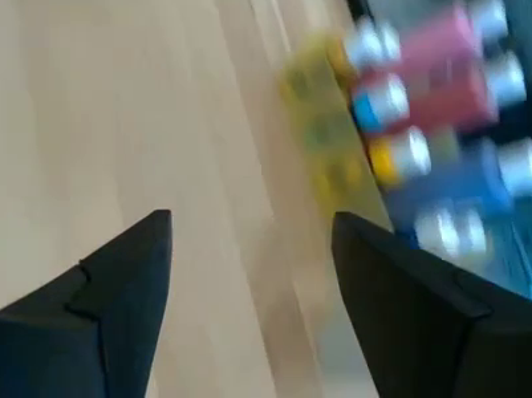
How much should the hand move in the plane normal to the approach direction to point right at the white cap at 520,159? Right: 22.4 centimeters; down: 6.3 centimeters
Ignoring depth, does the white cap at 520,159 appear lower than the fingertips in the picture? No
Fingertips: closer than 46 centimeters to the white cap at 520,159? Yes
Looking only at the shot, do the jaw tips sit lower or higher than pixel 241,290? Higher
